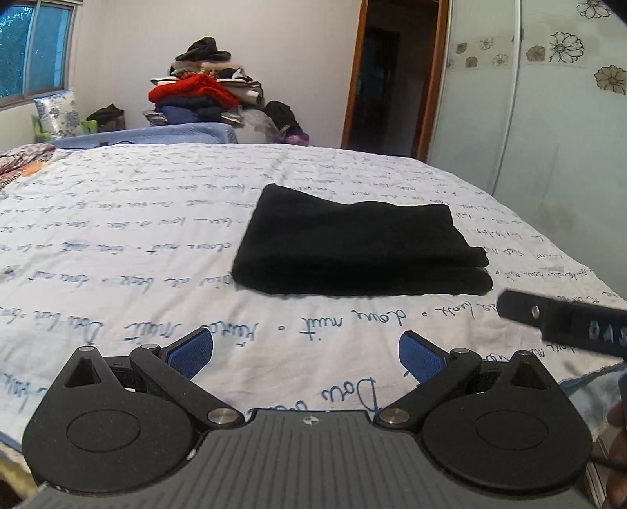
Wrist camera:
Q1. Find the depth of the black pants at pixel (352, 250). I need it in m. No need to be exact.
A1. Approximately 0.31 m

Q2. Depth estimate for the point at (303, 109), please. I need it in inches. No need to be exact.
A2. Approximately 99 in

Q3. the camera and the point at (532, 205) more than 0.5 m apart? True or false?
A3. True

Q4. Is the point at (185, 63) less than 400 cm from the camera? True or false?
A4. True

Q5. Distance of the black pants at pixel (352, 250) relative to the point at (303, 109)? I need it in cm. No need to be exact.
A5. Approximately 263 cm

